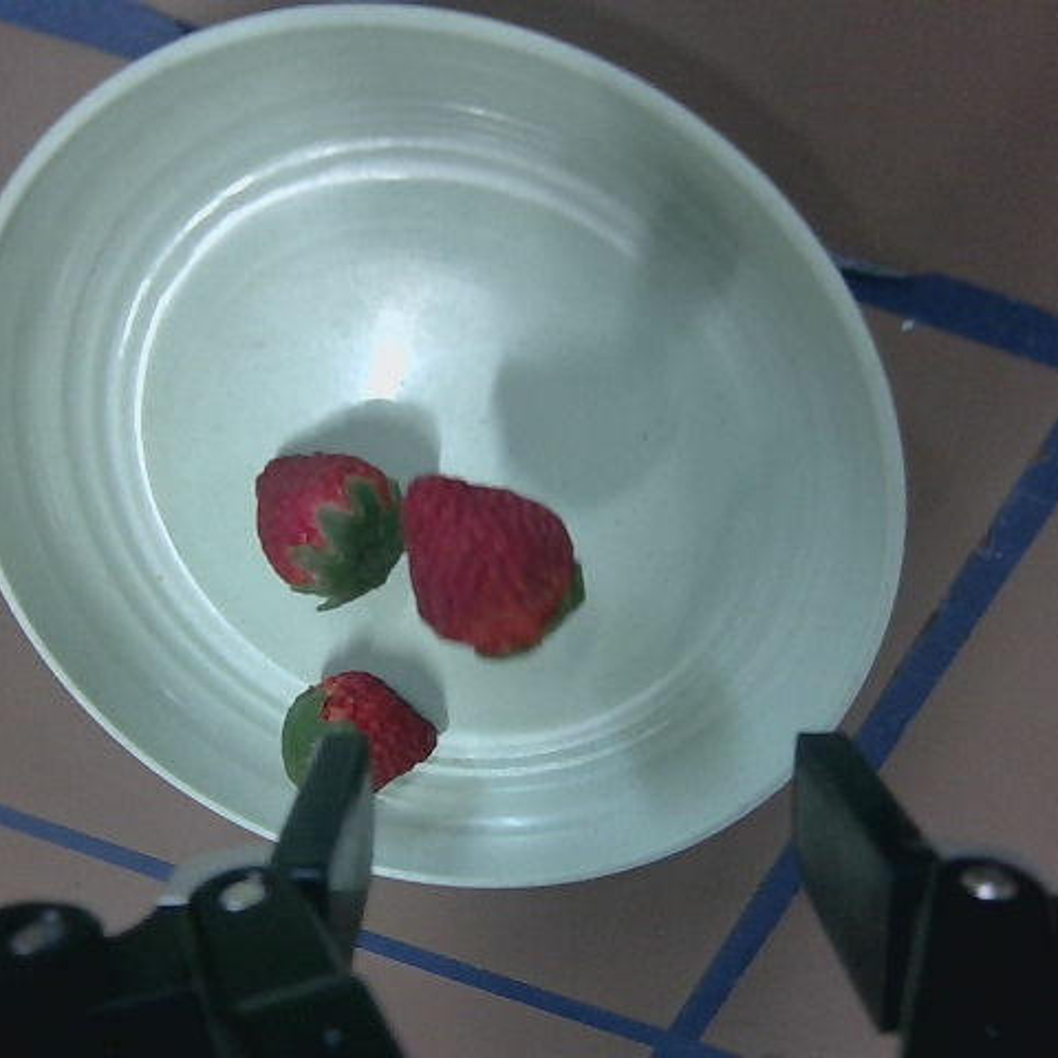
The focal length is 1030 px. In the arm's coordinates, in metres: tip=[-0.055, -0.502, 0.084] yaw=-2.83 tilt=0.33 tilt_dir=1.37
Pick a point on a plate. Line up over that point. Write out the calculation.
Plate: pixel (415, 241)
Going straight down, the gripper lands at: (624, 540)
Offset right in the image ≈ -0.041 m
Offset up in the image ≈ 0.064 m
Image right, in the arm's axes = (cos(yaw), sin(yaw)) = (cos(-2.83), sin(-2.83)) = (-0.952, -0.307)
Image up, in the arm's axes = (-sin(yaw), cos(yaw)) = (0.307, -0.952)
Move = offset right * image right + offset up * image up = -0.041 * (-0.952, -0.307) + 0.064 * (0.307, -0.952) = (0.059, -0.048) m
New position = tip + move = (-0.055, -0.502) + (0.059, -0.048) = (0.004, -0.550) m
Distance to move = sqrt(0.059^2 + (-0.048)^2) = 0.076 m
Lined up already (within 0.02 m)? 0.076 >= 0.02, so no
